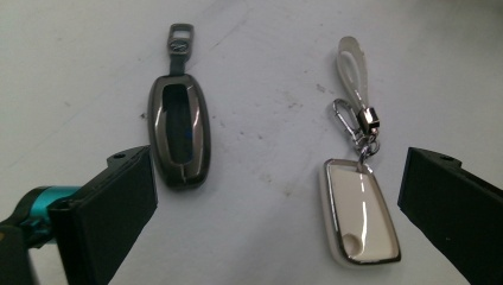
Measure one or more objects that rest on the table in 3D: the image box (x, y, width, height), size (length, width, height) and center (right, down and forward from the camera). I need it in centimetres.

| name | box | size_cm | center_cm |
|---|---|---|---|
| black key fob | [148, 24, 63, 166] | [15.5, 3.9, 1.8] | [-5.7, -3.9, 19.5] |

